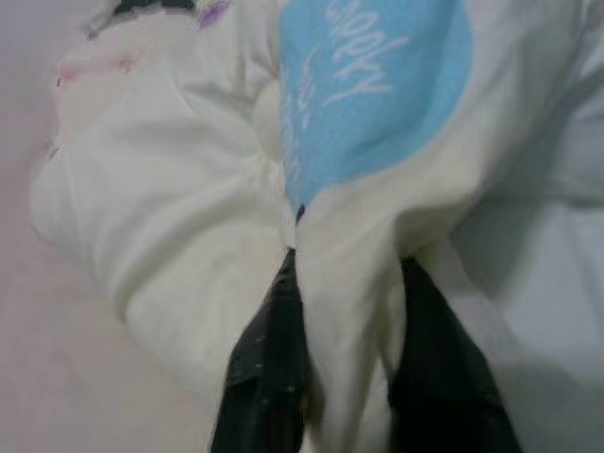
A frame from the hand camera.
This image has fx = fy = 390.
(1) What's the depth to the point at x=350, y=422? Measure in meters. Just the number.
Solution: 0.06
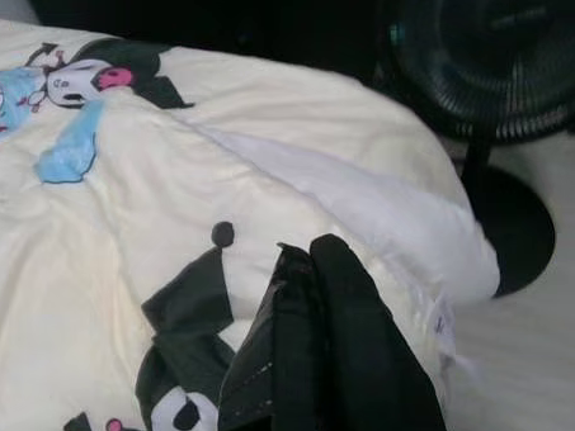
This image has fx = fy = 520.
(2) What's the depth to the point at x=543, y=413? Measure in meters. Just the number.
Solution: 0.85
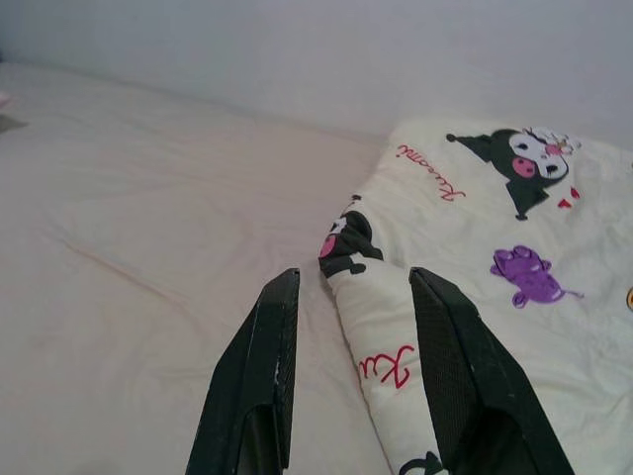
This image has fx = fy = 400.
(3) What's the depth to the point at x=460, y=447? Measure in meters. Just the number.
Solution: 0.08
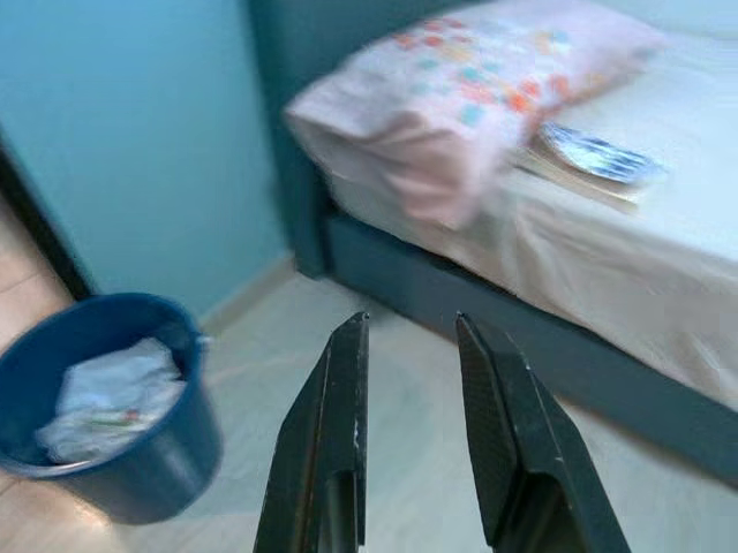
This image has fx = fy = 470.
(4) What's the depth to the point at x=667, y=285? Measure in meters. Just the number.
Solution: 0.58
